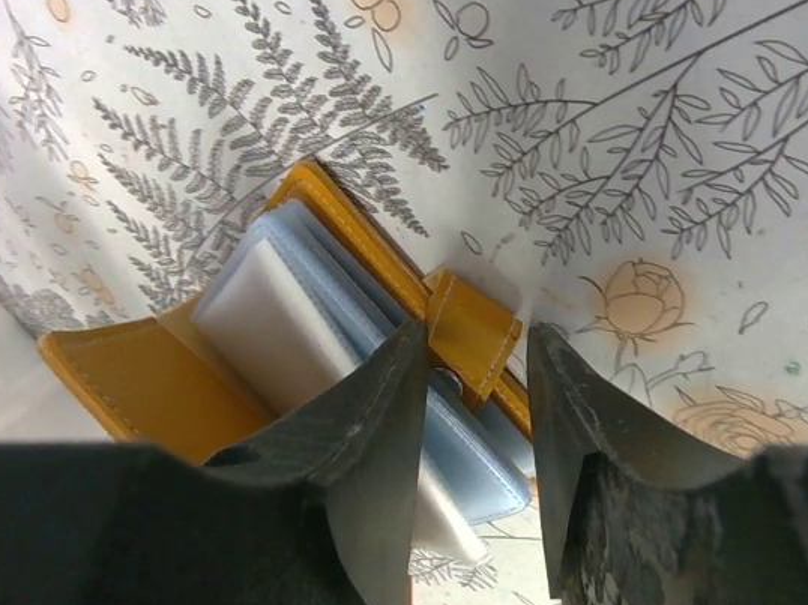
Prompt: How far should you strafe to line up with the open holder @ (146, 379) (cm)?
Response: left by 8.3 centimetres

